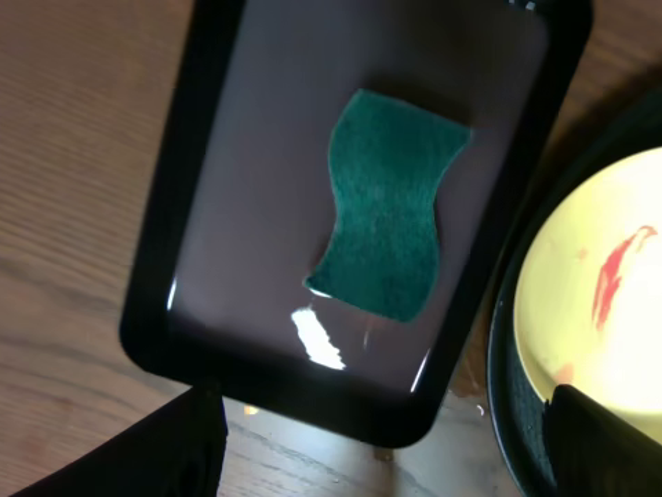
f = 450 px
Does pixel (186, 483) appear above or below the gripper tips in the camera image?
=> below
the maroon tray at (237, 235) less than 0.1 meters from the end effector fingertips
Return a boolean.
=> false
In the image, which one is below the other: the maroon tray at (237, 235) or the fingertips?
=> the fingertips
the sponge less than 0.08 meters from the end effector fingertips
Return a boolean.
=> false
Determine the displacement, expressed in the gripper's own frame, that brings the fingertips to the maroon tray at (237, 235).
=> left by 0.091 meters, down by 0.042 meters, forward by 0.182 meters
